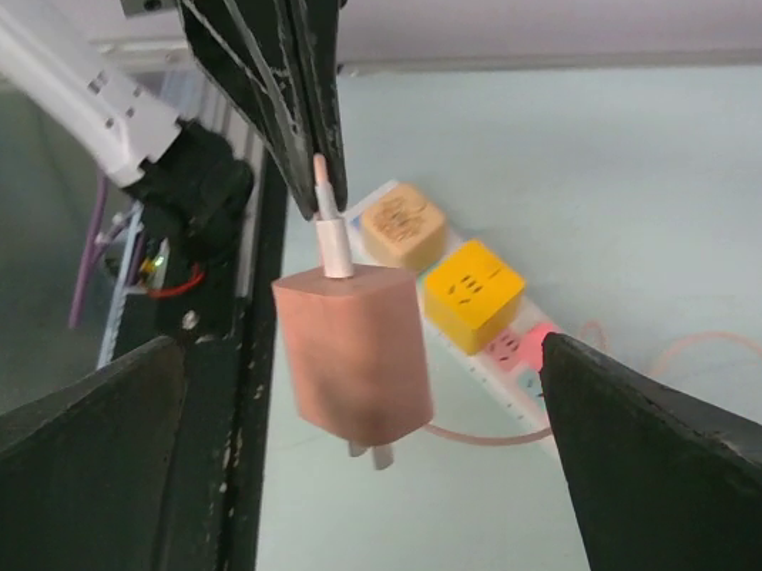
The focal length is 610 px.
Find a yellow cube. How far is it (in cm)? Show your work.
Location: (473, 285)
Opposite edges: (439, 328), (503, 263)
Size in the image = sqrt((503 - 439)^2 + (328 - 263)^2) = 91 px
Actual size: about 7.4 cm
Depth = focal length * actual size / size in the image = 610 * 7.4 / 91 = 49.6 cm
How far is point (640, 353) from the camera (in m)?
0.537
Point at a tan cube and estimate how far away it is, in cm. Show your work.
Location: (348, 318)
Opposite edges: (343, 280), (367, 446)
Size in the image = sqrt((367 - 343)^2 + (446 - 280)^2) = 168 px
Actual size: about 4.5 cm
Depth = focal length * actual size / size in the image = 610 * 4.5 / 168 = 16.3 cm
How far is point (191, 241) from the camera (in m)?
0.556
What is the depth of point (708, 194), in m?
0.614
